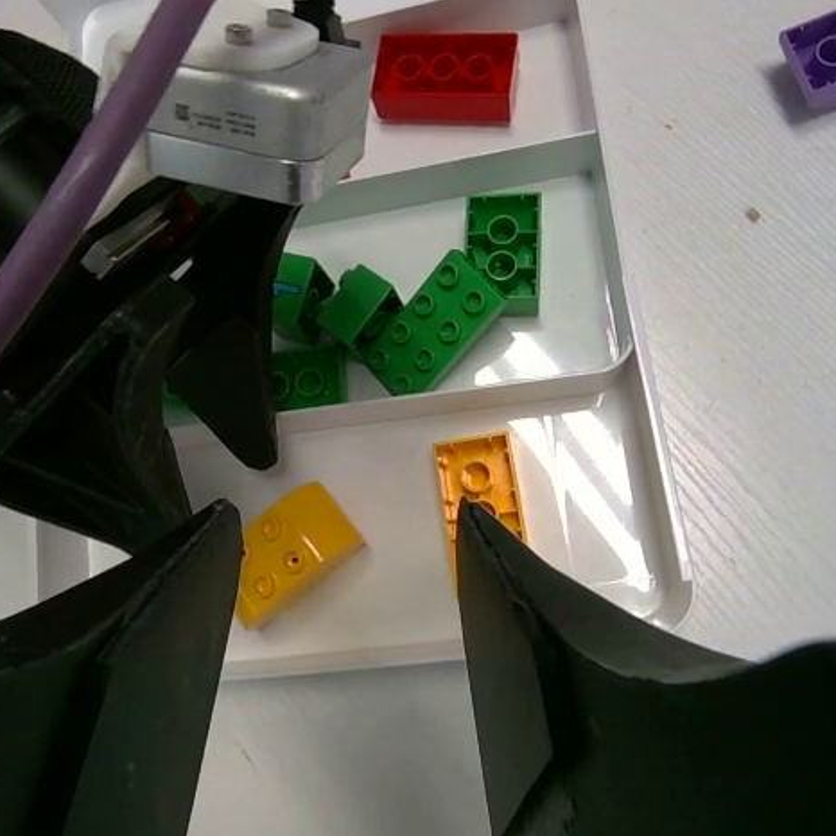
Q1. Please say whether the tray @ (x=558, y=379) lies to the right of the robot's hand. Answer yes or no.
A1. yes

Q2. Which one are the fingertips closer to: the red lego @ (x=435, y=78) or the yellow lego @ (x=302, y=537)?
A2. yellow lego

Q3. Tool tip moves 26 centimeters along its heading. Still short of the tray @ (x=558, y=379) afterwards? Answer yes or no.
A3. no

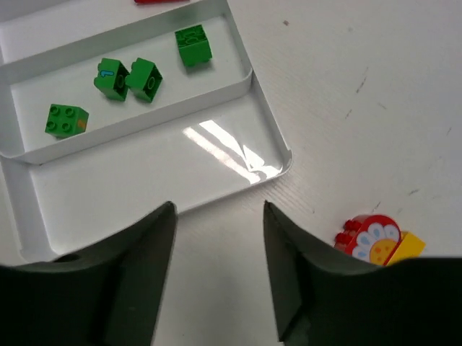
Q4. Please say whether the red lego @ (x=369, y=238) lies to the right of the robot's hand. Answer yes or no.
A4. yes

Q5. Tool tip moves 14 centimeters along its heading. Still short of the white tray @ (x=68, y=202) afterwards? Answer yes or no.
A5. no

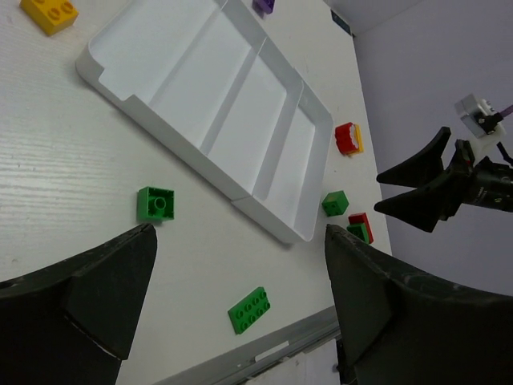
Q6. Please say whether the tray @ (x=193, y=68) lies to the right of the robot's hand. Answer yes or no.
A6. no

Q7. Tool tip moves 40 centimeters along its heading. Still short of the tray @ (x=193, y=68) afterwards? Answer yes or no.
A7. no

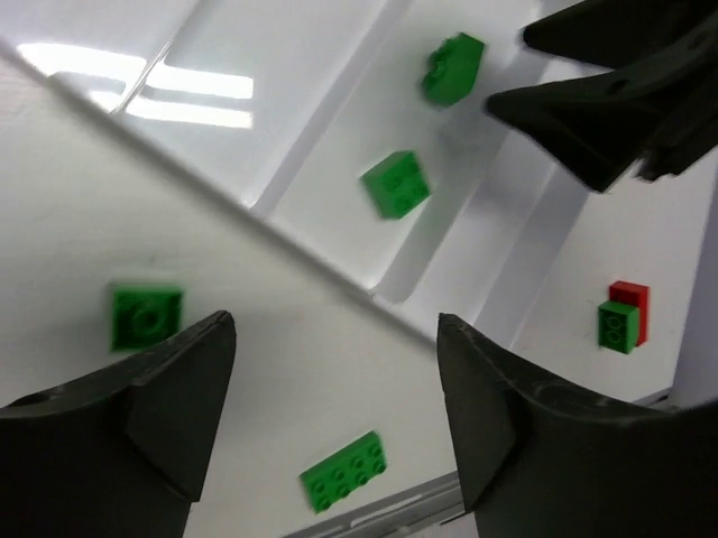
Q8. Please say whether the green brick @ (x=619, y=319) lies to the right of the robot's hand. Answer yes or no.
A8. yes

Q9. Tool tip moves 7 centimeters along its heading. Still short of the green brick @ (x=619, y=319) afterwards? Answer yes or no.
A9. yes

